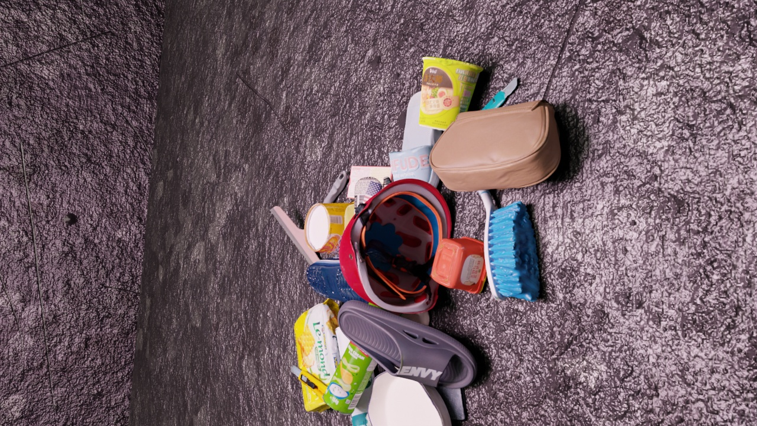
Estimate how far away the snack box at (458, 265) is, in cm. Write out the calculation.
Endpoints: (465, 236), (465, 291)
Actual span ≈ 9.4 cm
Span in pixels = 291 - 236 = 55 px
Focal length ≈ 540 px
Depth = focal length × actual span / span in pixels = 540 × 9.4 / 55 = 92.3 cm
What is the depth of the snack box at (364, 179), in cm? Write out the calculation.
Endpoints: (349, 175), (391, 175)
Actual span ≈ 9.3 cm
Span in pixels = 391 - 349 = 42 px
Depth = focal length × actual span / span in pixels = 540 × 9.3 / 42 = 119.6 cm
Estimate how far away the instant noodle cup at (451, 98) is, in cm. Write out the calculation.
Endpoints: (444, 58), (444, 130)
Actual span ≈ 13.2 cm
Span in pixels = 130 - 58 = 72 px
Depth = focal length × actual span / span in pixels = 540 × 13.2 / 72 = 99.0 cm
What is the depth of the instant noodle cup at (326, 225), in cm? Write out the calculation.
Endpoints: (328, 203), (328, 253)
Actual span ≈ 11.5 cm
Span in pixels = 253 - 203 = 50 px
Depth = focal length × actual span / span in pixels = 540 × 11.5 / 50 = 124.2 cm
